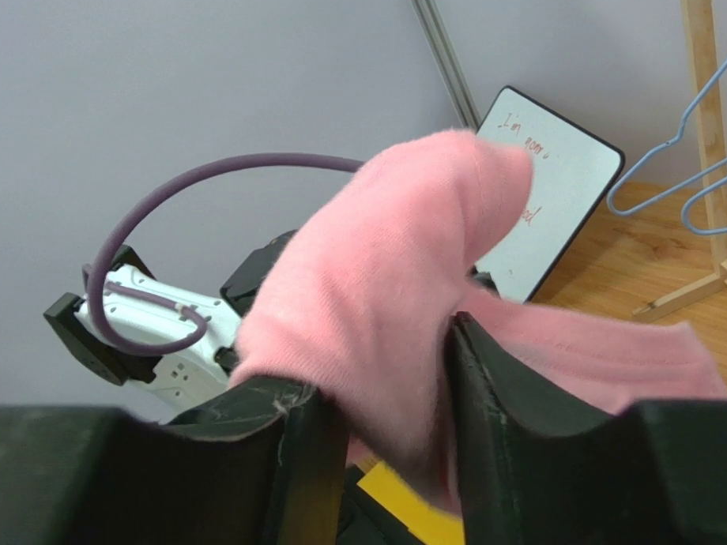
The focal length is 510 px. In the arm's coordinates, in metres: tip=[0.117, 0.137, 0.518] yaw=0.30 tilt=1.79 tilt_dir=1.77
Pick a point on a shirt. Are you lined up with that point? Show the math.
Shirt: pixel (398, 249)
Spot straight below the gripper: (397, 317)
Error right in the picture: about 0.014 m
Error up in the picture: about -0.012 m (measured in the arm's xy plane; from this camera angle, the point appears above the landing spot)
Picture right, in the arm's axes = (cos(yaw), sin(yaw)) = (cos(0.30), sin(0.30)) = (0.955, 0.296)
Picture up, in the arm's axes = (-sin(yaw), cos(yaw)) = (-0.296, 0.955)
Move = error right * picture right + error up * picture up = 0.014 * (0.955, 0.296) + (-0.012) * (-0.296, 0.955) = (0.017, -0.007) m
Target = tip + move = (0.117, 0.137) + (0.017, -0.007) = (0.134, 0.130) m
Length of the move = sqrt(0.017^2 + (-0.007)^2) = 0.018 m
Lined up (within 0.02 m)? 0.018 < 0.02, so yes
